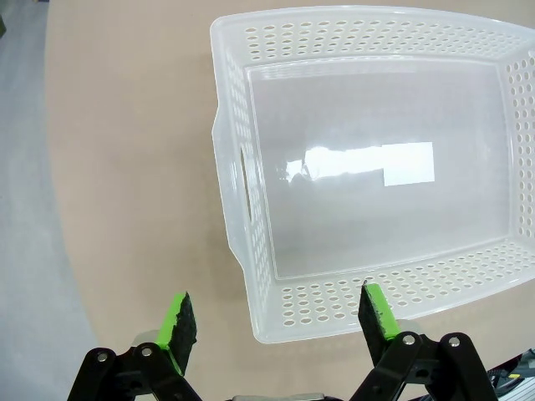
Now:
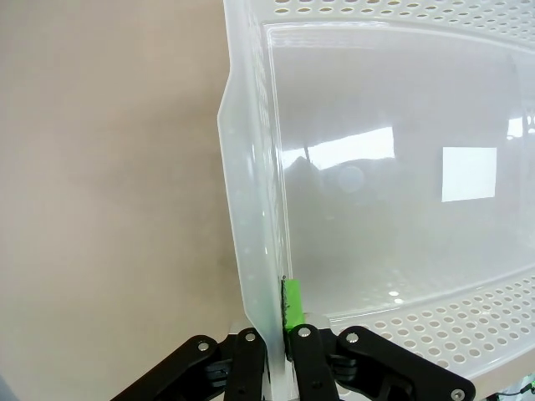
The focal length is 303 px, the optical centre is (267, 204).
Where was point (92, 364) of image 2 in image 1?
hidden
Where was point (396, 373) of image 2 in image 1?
on the gripper
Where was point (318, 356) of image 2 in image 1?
on the gripper
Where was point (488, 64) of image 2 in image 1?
out of view
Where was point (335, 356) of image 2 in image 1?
on the gripper
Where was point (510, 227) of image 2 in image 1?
out of view
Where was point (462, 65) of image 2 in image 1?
out of view
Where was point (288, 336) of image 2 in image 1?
on the gripper
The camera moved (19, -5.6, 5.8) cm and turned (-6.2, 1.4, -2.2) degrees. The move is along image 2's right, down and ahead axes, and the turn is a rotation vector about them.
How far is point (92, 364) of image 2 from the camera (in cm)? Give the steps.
In image 1: hidden, so can't triangulate
Estimated depth ≈ 22.3 cm
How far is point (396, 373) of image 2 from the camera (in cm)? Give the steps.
In image 1: it moves with the camera, so can't triangulate
Estimated depth ≈ 7.8 cm
